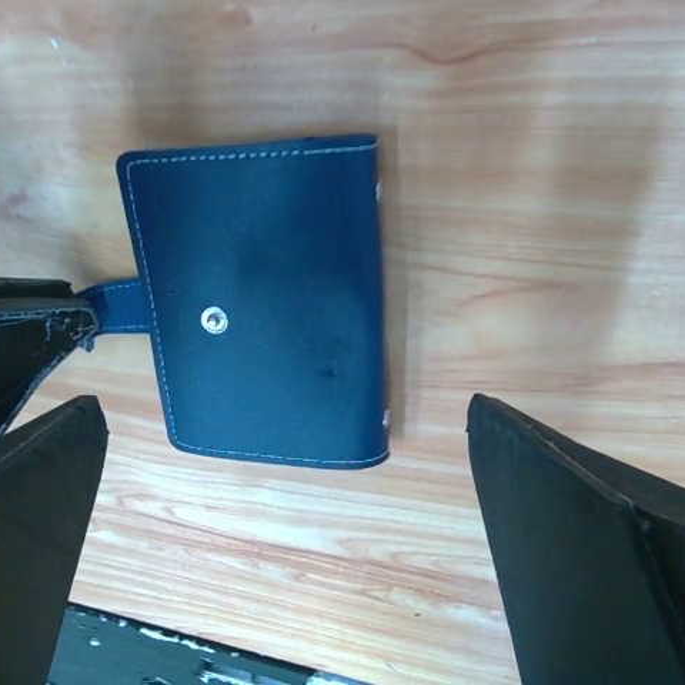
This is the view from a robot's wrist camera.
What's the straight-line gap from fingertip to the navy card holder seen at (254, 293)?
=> 5.2 centimeters
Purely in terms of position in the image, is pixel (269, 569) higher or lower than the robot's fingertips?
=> lower
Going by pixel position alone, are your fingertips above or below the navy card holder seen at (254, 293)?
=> below
